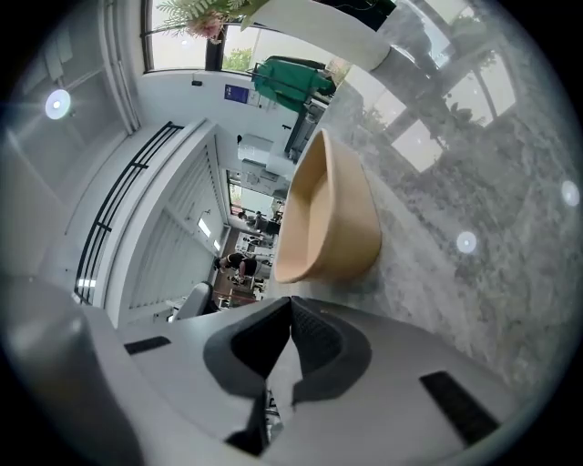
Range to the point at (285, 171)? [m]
Roughly 2.680 m
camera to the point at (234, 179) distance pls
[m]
Roughly 4.193 m
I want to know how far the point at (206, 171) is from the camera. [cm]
Roughly 315.8 cm
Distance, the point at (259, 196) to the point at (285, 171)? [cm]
Roughly 229.3 cm
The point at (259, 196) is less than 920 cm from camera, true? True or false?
True
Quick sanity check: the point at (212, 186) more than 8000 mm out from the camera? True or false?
False
